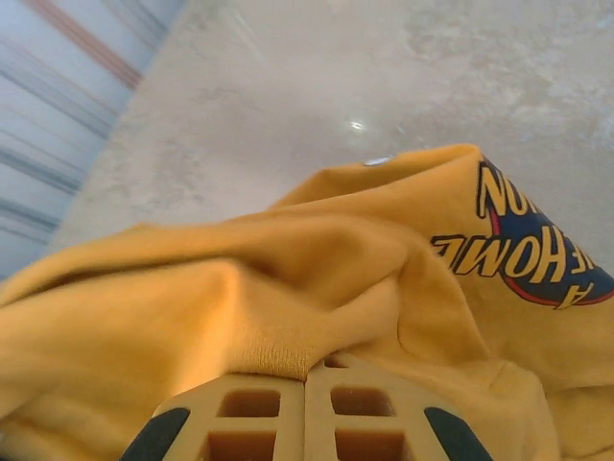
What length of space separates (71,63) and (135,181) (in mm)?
254

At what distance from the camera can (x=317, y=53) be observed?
45.8 cm

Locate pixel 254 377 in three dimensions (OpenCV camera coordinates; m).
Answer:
(-0.010, 0.030, 0.075)

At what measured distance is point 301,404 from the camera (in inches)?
2.55

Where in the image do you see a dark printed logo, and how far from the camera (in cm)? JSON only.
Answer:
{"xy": [537, 254], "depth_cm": 18.7}

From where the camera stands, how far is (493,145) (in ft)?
1.034

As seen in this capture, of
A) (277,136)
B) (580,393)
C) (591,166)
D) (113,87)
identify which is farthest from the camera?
(113,87)

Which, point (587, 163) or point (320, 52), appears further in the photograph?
point (320, 52)

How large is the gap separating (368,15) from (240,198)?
0.858 ft

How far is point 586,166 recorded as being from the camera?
10.89 inches

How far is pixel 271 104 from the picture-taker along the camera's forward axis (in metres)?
0.463

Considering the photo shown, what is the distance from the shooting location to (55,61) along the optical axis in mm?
594

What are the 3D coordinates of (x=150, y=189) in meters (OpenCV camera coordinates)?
(-0.212, -0.053, 0.517)

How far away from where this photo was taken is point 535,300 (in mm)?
202

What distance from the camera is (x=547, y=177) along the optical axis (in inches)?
11.29

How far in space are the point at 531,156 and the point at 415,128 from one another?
0.102 metres

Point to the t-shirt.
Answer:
(288, 279)

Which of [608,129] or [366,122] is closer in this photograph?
[608,129]
